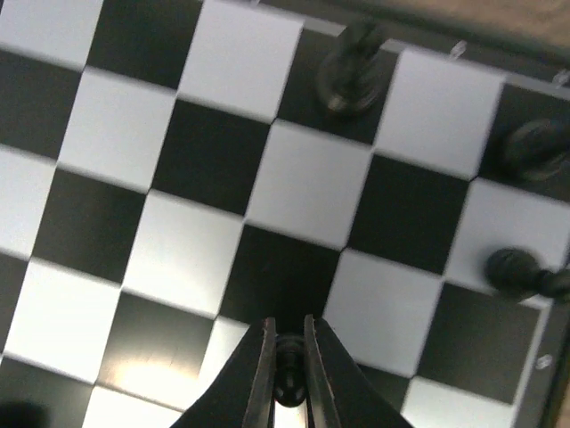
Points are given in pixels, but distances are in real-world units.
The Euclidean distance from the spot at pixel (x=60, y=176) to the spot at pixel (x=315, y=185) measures 0.082 metres.
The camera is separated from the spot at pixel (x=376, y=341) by 0.106 metres.
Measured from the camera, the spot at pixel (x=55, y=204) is 0.110 metres away.
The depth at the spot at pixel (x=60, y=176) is 0.110 metres.
